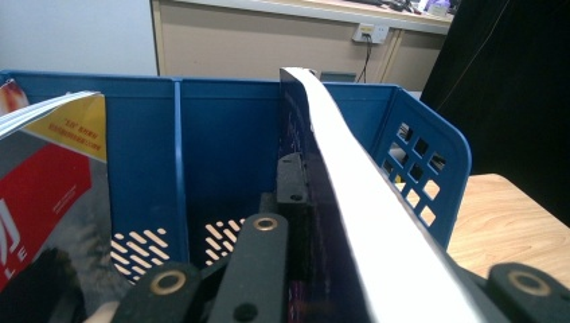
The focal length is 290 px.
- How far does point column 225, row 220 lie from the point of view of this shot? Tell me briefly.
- Around 0.261 m.
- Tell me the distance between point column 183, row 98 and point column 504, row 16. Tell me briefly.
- That's roughly 1.554 m.
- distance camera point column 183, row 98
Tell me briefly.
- About 0.182 m from the camera.
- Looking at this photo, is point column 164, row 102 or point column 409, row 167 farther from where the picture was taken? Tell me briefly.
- Probably point column 409, row 167.
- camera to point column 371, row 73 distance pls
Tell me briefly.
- It's roughly 1.618 m from the lens.
